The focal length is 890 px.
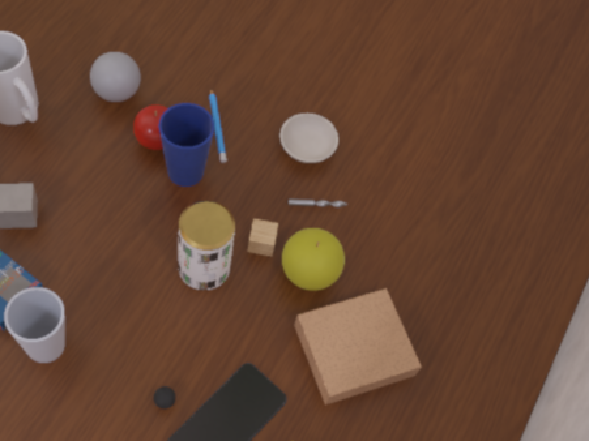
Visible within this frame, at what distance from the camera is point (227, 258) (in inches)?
42.62

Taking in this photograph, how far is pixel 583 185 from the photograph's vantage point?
127.7 centimetres

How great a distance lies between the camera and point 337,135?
1242 millimetres

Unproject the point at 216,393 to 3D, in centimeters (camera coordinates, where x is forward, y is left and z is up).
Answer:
(106.1, 9.3, -20.6)

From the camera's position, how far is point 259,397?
41.95 inches

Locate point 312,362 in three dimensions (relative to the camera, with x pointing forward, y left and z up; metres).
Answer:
(1.082, -0.022, -0.171)

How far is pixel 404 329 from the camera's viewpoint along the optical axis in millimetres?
1101

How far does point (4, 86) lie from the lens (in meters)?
1.141

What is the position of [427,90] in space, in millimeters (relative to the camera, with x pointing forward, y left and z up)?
(1326, -196, 191)

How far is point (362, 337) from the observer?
1090mm

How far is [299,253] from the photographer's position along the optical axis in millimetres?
1097

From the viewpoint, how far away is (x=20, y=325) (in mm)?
1032
